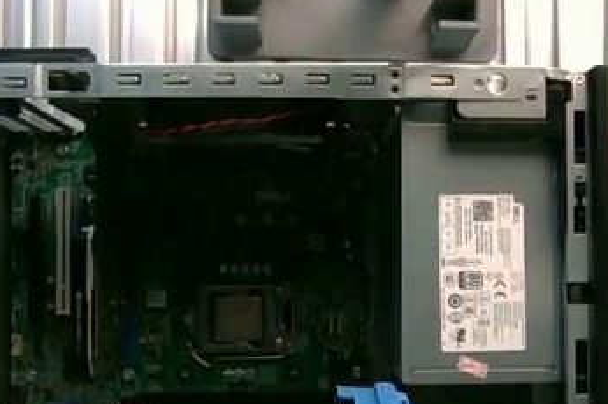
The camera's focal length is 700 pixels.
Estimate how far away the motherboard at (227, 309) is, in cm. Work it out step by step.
True span ~ 24.5 cm
Endpoints: (11, 313), (369, 307)
Span in pixels = sqrt((369 - 11)**2 + (313 - 307)**2) = 358 px
Depth = focal length * true span / span in pixels = 700 * 24.5 / 358 = 47.9 cm
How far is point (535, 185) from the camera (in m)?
0.345
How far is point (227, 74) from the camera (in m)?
0.326
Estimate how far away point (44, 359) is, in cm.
47.2
